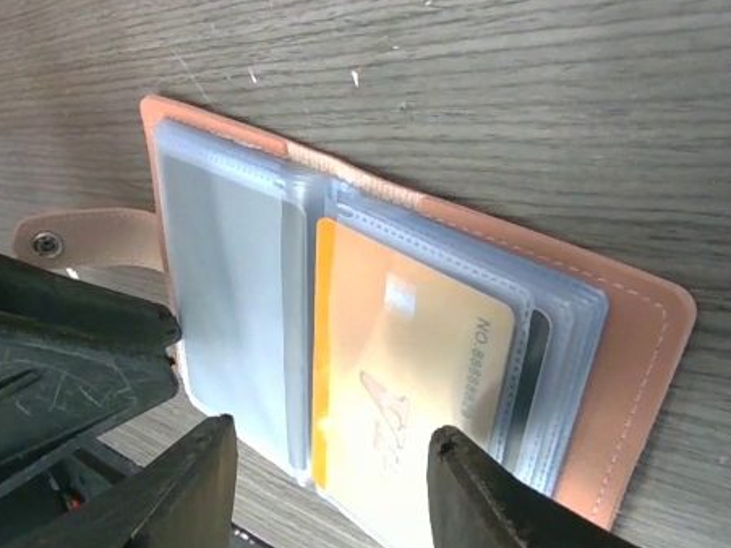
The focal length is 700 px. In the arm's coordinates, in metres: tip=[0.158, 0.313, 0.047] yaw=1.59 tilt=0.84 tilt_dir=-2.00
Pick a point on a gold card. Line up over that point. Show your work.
Gold card: pixel (410, 329)
Where the gripper would land: (405, 393)
Offset right in the image ≈ 0.000 m
Offset up in the image ≈ 0.018 m
Image right, in the arm's axes = (cos(yaw), sin(yaw)) = (cos(1.59), sin(1.59)) = (-0.019, 1.000)
Image up, in the arm's axes = (-sin(yaw), cos(yaw)) = (-1.000, -0.019)
Move = offset right × image right + offset up × image up = 0.000 × (-0.019, 1.000) + 0.018 × (-1.000, -0.019) = (-0.018, 0.000) m
New position = tip + move = (0.158, 0.313) + (-0.018, 0.000) = (0.140, 0.313) m
Length of the move = √((-0.018)² + 0.000²) = 0.018 m
Lined up before moving (within 0.02 m)? 0.018 < 0.02, so yes
